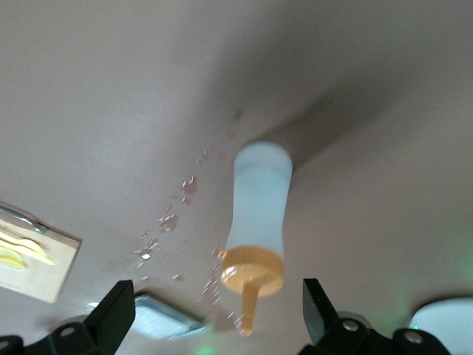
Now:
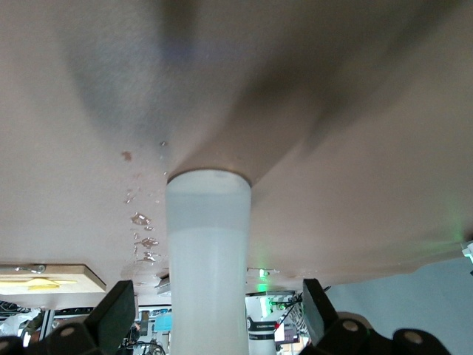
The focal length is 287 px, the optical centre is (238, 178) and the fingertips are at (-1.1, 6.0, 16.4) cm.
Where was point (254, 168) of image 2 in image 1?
[301, 153]
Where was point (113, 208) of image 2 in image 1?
[183, 163]
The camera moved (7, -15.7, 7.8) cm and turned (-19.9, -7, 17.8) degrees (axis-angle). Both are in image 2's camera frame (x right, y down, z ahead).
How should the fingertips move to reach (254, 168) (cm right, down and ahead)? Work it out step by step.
In image 1: (301, 153)
Lens distortion: small
With the camera's turn undone = (301, 153) rotated by (19.9, 7, -17.8) degrees = (319, 16)
Disparity in y = 16 - 168 = -152 px
Pixels from centre = 16 - 178 = -162 px
Depth = (focal length · move down - pixels from centre · move ahead) / disparity = (287 · (-15.7) - (-162) · 7.8) / (-152) = (-4505.9 - (-1263.6)) / (-152) = -3242.3 / (-152) = 21.3 cm
Right of the camera = (x - centre x) · depth / focal length = (254 - 238) · 21.3 / 287 = 1.2 cm
Down from the camera = (y - centre y) · depth / focal length = (168 - 178) · 21.3 / 287 = -0.7 cm
Offset = (right, down, depth) - fingertips = (1.2, -0.7, 21.3) - (-1.1, 6.0, 16.4) = (2.3, -6.7, 4.9) cm
Would the fingertips close on that exact spot? no
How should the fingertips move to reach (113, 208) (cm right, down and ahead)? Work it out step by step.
In image 1: (183, 163)
Lens distortion: small
With the camera's turn undone = (183, 163) rotated by (19.9, 7, -17.8) degrees = (198, 73)
Disparity in y = 73 - 208 = -135 px
Pixels from centre = 73 - 178 = -105 px
Depth = (focal length · move down - pixels from centre · move ahead) / disparity = (287 · (-15.7) - (-105) · 7.8) / (-135) = (-4505.9 - (-819)) / (-135) = -3686.9 / (-135) = 27.3 cm
Right of the camera = (x - centre x) · depth / focal length = (113 - 238) · 27.3 / 287 = -11.9 cm
Down from the camera = (y - centre y) · depth / focal length = (208 - 178) · 27.3 / 287 = 2.9 cm
Offset = (right, down, depth) - fingertips = (-11.9, 2.9, 27.3) - (-1.1, 6.0, 16.4) = (-10.8, -3.1, 10.9) cm
Would the fingertips close on that exact spot? no
